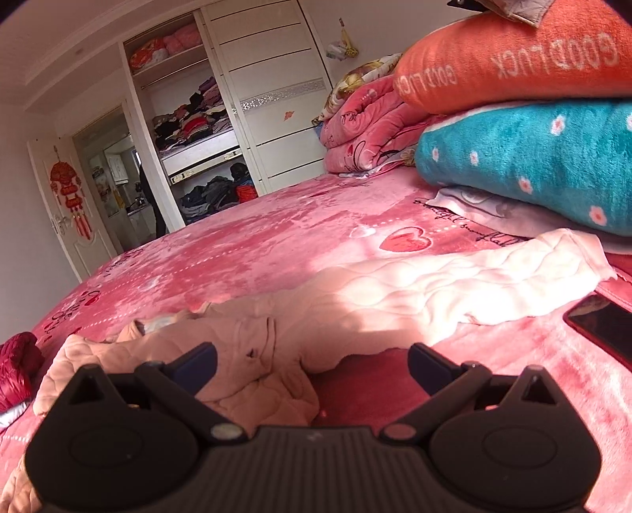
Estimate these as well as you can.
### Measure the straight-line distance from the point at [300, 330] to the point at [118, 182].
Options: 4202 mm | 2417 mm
4202 mm

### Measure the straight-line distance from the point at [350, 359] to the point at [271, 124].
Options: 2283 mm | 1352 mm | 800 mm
2283 mm

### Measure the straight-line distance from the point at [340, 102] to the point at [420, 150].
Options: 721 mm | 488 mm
721 mm

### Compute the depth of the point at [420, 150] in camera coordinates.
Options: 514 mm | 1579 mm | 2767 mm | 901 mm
514 mm

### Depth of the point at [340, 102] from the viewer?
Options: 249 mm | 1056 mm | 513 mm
1056 mm

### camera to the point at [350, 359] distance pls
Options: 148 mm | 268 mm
268 mm

